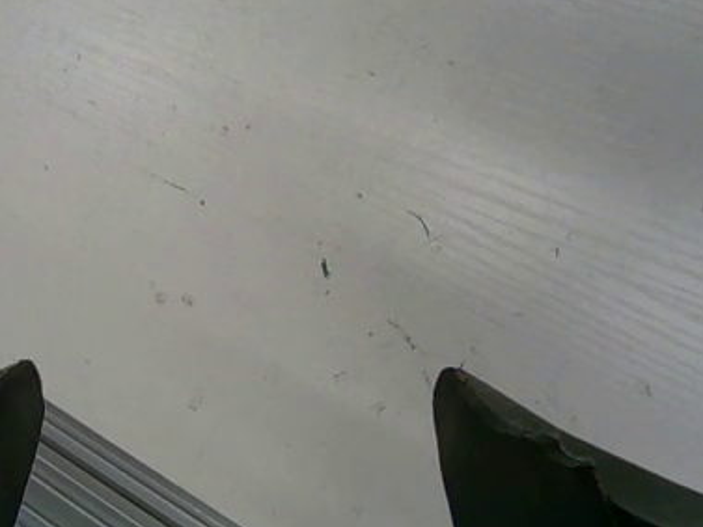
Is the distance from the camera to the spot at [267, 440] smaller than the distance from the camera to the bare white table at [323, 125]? no
